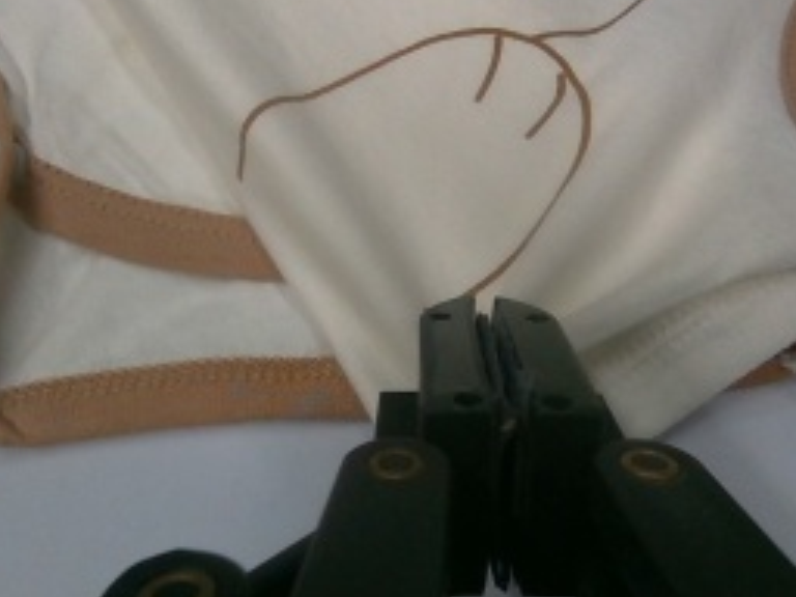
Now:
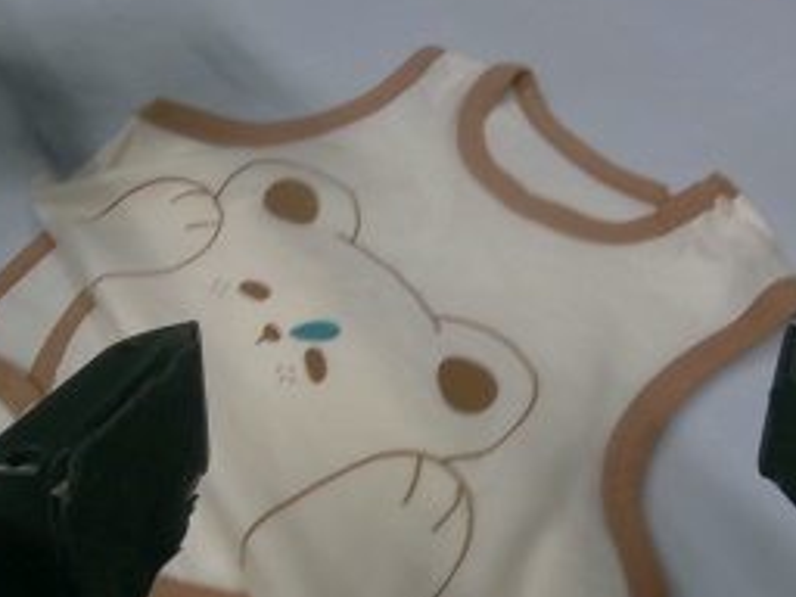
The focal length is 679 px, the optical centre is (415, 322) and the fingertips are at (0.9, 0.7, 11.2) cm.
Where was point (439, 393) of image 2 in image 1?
out of view
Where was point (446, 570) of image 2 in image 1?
[551, 188]
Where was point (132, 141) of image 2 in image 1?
out of view
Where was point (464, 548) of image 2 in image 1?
[578, 155]
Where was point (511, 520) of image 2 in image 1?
[646, 113]
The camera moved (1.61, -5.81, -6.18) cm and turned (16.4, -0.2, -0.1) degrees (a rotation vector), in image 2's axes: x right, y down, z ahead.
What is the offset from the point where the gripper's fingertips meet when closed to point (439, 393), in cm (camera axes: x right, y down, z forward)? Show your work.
Match in image 1: out of view, so can't triangulate
Estimated depth ≈ 22.0 cm
Right of the camera = (x - centre x) × depth / focal length = (439 - 415) × 22.0 / 679 = 0.8 cm
Down from the camera = (y - centre y) × depth / focal length = (393 - 322) × 22.0 / 679 = 2.3 cm
From the fingertips = (right, down, depth) - fingertips = (0.8, 2.3, 22.0) - (0.9, 0.7, 11.2) = (-0.1, 1.6, 10.8) cm
Between the fingers? no
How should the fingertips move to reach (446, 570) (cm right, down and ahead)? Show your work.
Match in image 1: (551, 188)
Lens distortion: small
Corrected for the turn = (551, 188) rotated by (-16.4, 0.2, 0.1) degrees = (552, 384)
Shift in y = 384 - 570 = -186 px
Pixels from centre = 384 - 322 = 62 px
Depth = (focal length × move down - pixels from centre × move ahead) / shift = (679 × (-5.81) - 62 × (-6.18)) / (-186) = (-3944.99 - (-383.16)) / (-186) = -3561.83 / (-186) = 19.1 cm
Right of the camera = (x - centre x) × depth / focal length = (446 - 415) × 19.1 / 679 = 0.9 cm
Down from the camera = (y - centre y) × depth / focal length = (570 - 322) × 19.1 / 679 = 7.0 cm
From the fingertips = (right, down, depth) - fingertips = (0.9, 7.0, 19.1) - (0.9, 0.7, 11.2) = (0.0, 6.3, 7.9) cm
Between the fingers? no
